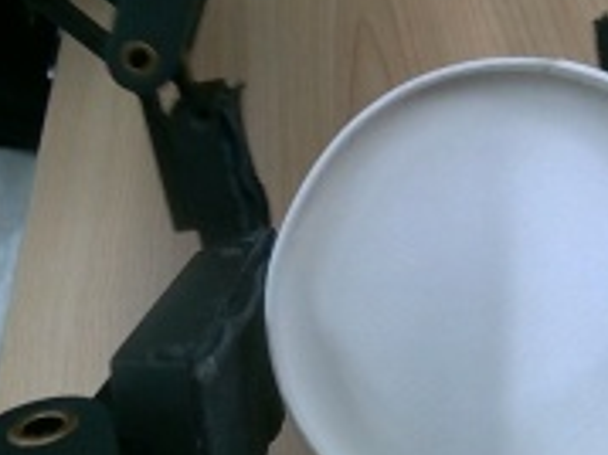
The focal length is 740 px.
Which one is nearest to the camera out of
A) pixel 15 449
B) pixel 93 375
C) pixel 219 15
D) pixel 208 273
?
pixel 15 449

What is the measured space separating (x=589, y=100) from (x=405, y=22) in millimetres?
222

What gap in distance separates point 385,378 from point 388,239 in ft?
0.052

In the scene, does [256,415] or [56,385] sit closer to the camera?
[256,415]

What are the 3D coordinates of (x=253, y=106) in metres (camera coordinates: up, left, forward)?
(0.045, 0.017, 0.281)

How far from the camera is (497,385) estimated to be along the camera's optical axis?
8.1 centimetres

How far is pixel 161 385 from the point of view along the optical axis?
0.235ft

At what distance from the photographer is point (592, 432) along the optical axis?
7.8cm

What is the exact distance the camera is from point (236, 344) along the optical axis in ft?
0.258

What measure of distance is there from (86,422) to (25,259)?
0.678 feet

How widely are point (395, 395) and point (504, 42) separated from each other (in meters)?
0.217

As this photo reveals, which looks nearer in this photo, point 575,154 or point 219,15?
point 575,154

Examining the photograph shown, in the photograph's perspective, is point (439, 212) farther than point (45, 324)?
No

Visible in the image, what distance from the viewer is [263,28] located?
0.305 m

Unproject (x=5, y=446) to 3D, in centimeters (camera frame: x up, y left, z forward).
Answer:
(-1.9, 2.6, 6.9)

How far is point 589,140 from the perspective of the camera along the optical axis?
78mm

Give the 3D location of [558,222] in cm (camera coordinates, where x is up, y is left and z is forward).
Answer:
(0.1, -2.9, 8.0)

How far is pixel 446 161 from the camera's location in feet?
0.269

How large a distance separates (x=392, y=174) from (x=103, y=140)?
223 mm

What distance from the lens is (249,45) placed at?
0.989 feet

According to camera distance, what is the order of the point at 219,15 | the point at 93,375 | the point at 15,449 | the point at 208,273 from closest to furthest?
the point at 15,449 < the point at 208,273 < the point at 93,375 < the point at 219,15

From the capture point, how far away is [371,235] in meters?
0.084
